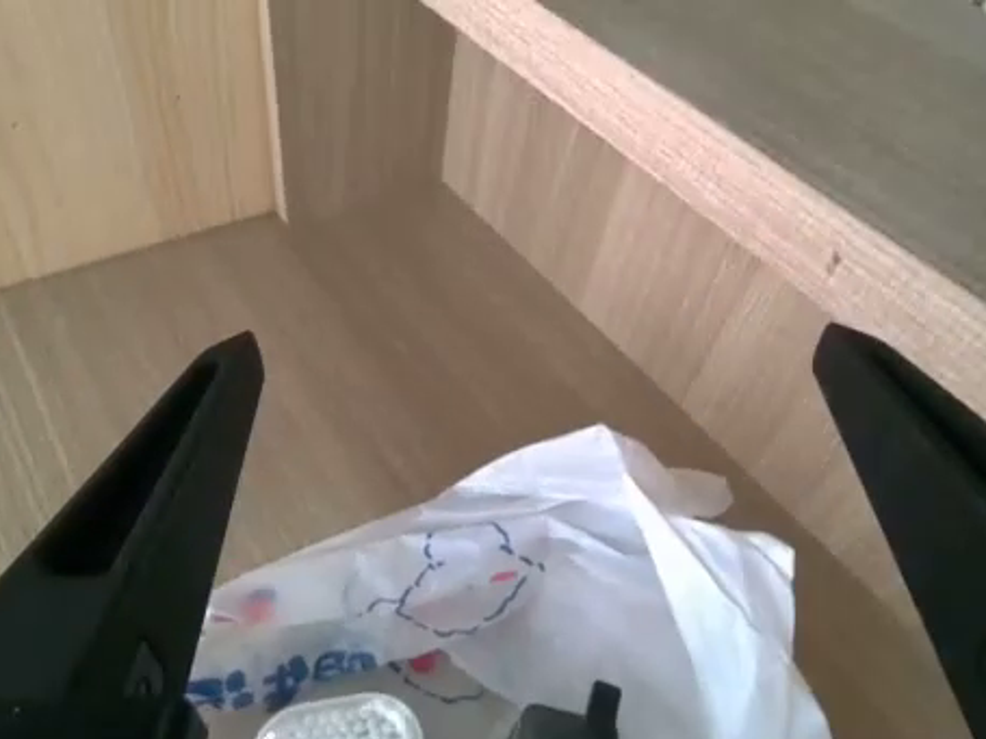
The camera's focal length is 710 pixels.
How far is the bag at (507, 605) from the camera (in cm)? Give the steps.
Physical size ≈ 13.0 cm
Edges: (506, 457), (509, 721)
Size in the image = sqrt((509 - 506)^2 + (721 - 457)^2) = 264 px
Depth = focal length * physical size / size in the image = 710 * 13.0 / 264 = 35.0 cm
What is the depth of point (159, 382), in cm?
43.4
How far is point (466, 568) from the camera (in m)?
0.334
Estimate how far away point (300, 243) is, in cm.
53.7
